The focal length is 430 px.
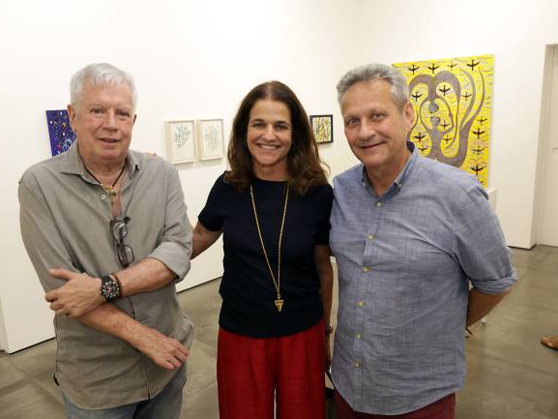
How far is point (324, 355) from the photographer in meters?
1.74

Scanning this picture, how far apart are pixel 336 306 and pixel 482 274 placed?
9.53 feet

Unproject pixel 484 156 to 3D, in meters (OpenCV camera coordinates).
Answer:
(2.86, -0.74, 6.01)

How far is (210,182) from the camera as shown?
16.2ft

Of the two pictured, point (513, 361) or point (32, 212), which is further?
point (513, 361)

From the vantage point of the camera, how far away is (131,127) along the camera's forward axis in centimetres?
142

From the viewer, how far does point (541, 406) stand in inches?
107

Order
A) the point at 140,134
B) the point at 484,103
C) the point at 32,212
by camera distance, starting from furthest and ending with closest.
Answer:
the point at 484,103
the point at 140,134
the point at 32,212

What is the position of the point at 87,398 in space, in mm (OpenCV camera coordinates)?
(-620, 611, 1392)

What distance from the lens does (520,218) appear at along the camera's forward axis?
19.3ft

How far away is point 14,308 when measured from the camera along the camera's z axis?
350 cm

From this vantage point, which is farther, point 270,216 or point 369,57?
point 369,57

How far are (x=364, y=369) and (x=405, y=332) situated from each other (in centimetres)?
20

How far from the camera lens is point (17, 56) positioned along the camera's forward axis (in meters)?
3.32

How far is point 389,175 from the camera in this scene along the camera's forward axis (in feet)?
4.66

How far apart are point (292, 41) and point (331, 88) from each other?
110 centimetres

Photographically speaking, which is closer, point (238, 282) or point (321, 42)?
point (238, 282)

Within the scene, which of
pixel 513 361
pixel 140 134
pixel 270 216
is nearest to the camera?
pixel 270 216

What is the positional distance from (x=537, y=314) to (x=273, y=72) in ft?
13.1

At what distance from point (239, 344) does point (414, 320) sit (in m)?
0.66

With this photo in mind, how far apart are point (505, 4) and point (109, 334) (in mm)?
6222

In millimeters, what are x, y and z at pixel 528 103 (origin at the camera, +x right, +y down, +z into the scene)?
(3204, -1366, 5565)

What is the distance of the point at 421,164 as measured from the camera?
1391mm
